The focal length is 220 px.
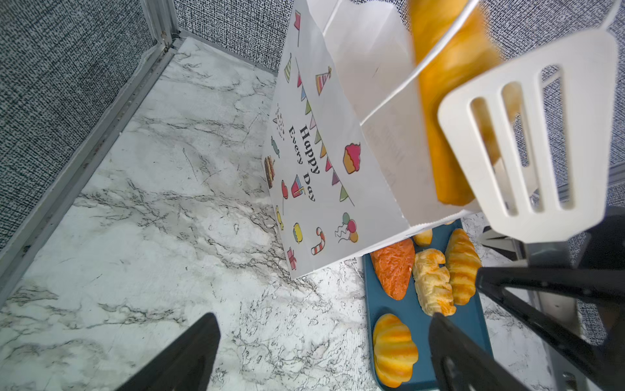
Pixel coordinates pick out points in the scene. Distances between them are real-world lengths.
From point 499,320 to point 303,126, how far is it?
575 millimetres

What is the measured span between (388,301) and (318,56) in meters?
0.377

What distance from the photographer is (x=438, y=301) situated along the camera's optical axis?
384 millimetres

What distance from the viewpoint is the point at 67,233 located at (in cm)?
28.1

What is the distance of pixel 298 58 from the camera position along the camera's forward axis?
201 mm

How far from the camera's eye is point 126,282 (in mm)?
284

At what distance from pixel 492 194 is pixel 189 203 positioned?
37.5 cm

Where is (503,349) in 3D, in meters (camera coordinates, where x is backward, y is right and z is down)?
(-0.452, 0.377, 0.289)

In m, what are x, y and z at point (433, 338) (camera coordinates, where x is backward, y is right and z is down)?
(-0.085, 0.044, 0.050)

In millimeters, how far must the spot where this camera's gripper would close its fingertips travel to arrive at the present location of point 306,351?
285

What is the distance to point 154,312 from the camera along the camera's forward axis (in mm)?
283

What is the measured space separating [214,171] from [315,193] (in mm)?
243

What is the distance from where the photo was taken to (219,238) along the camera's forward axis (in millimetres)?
339

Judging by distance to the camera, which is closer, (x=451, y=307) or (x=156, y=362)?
(x=156, y=362)

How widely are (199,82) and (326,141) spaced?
14.99 inches

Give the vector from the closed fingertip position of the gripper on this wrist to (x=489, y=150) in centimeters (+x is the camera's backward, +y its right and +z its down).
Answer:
(-1.4, 8.4, -7.4)

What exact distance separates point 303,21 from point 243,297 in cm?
32.5

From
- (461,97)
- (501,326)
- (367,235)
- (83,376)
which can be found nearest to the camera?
(461,97)

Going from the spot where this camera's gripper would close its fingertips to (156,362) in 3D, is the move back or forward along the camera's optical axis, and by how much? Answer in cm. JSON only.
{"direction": "back", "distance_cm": 2.6}

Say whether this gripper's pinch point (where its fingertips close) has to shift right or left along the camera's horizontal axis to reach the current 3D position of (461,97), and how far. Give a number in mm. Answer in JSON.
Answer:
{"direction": "right", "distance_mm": 63}

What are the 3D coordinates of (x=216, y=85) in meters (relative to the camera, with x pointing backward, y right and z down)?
(-0.433, -0.210, -0.214)

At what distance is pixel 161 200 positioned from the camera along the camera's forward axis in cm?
33.0

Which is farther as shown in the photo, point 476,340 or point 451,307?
point 476,340

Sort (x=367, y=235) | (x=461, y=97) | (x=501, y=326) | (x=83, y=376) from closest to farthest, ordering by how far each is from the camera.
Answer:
(x=461, y=97), (x=367, y=235), (x=83, y=376), (x=501, y=326)

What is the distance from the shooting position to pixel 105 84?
0.381m

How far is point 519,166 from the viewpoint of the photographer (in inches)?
4.06
